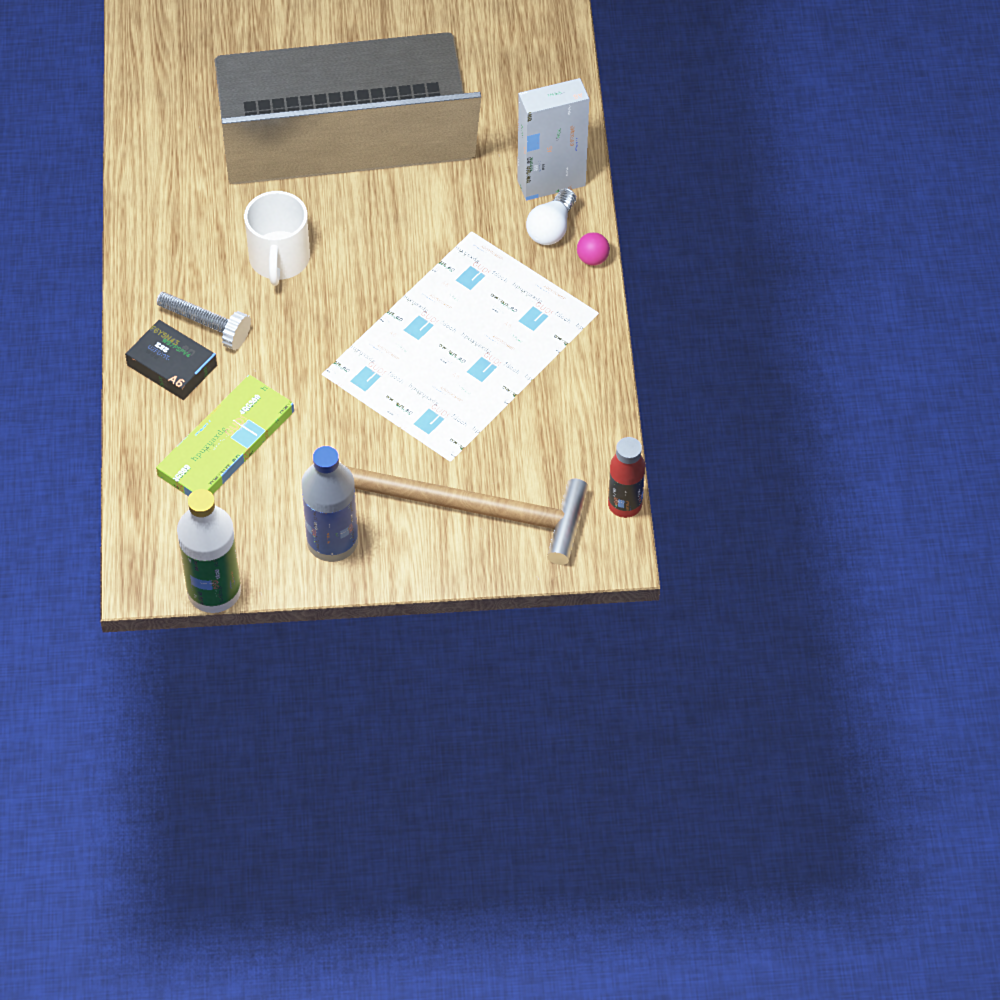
Operator: How far into the scene is the bulb at (551, 218), counting from the camera?
Robot: Approximately 3.77m
Operator: Tell me if the box at (171, 359) is nearer to the camera than 6.7m. Return a boolean.
Robot: True
Operator: Is the point at (640, 30) further away from the camera than the mug at (277, 235)? Return a boolean.
Robot: True
